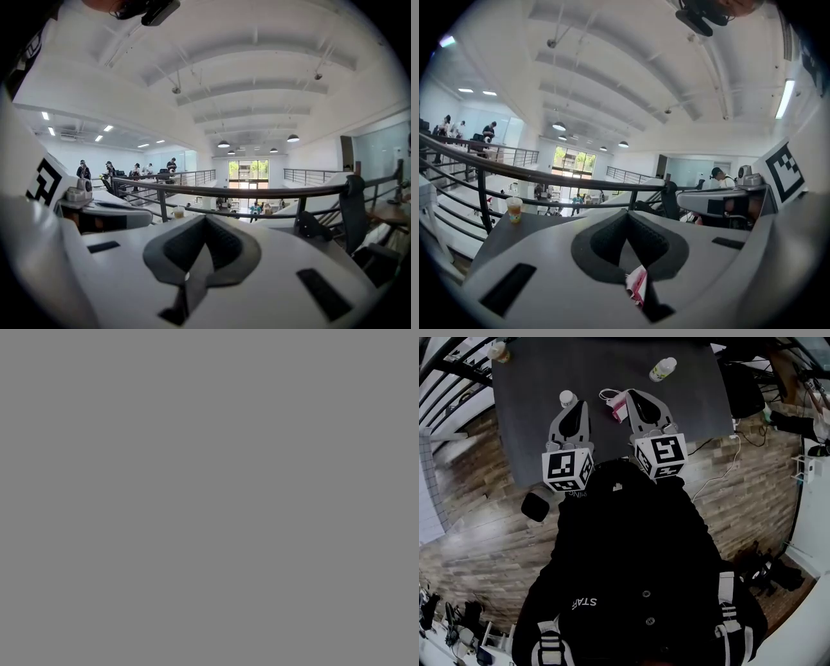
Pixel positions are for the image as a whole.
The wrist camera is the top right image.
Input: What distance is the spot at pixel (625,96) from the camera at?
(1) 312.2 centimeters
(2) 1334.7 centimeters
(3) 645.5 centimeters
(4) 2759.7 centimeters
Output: 1
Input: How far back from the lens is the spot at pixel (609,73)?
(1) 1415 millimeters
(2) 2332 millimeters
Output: 2
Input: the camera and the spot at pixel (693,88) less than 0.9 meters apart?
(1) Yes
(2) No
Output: 2
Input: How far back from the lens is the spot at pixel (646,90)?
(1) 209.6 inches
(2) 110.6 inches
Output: 2
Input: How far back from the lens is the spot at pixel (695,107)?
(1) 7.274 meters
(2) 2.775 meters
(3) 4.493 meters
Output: 2
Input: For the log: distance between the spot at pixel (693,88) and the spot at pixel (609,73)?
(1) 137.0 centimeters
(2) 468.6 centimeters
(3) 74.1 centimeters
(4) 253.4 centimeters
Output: 4
